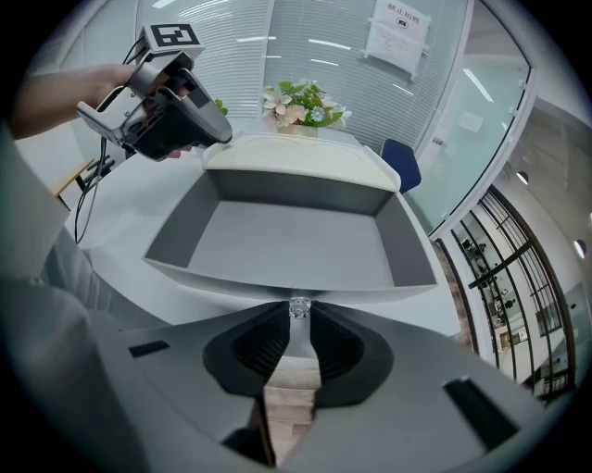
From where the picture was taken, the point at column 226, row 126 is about 13.8cm away.
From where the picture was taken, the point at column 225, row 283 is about 10.1cm away.
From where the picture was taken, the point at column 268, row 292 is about 11.5cm away.
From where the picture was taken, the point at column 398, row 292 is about 11.3cm away.
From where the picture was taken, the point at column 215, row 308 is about 11.9cm away.
